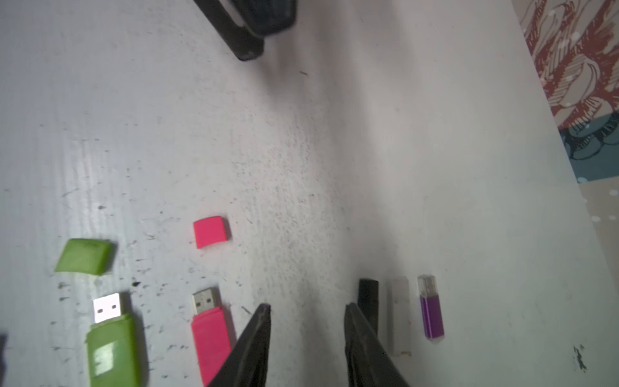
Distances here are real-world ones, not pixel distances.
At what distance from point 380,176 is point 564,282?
299 millimetres

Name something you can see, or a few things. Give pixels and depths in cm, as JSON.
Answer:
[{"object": "pink drive", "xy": [210, 338], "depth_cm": 13.2}, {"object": "pink cover", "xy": [211, 232], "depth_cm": 14.3}, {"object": "black capped drive", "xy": [368, 298], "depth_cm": 17.2}]

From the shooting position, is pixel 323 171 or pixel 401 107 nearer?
pixel 323 171

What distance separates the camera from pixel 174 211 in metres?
0.145

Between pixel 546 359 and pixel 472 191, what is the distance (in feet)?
0.623

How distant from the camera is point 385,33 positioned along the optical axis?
0.251m

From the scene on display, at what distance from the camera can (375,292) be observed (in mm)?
175

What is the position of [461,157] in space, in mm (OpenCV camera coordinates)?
(182, -38, 257)

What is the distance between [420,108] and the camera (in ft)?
0.814

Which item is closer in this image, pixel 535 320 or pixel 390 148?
pixel 390 148

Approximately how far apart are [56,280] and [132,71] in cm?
13.0

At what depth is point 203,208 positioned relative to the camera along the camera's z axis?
15.2 centimetres

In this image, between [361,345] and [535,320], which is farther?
[535,320]

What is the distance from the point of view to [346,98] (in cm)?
21.3

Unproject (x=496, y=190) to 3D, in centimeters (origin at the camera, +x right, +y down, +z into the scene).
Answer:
(23.4, -0.1, 26.8)

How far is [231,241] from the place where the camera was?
15.3 cm

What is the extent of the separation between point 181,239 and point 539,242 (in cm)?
40.8

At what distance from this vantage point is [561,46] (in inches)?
14.28
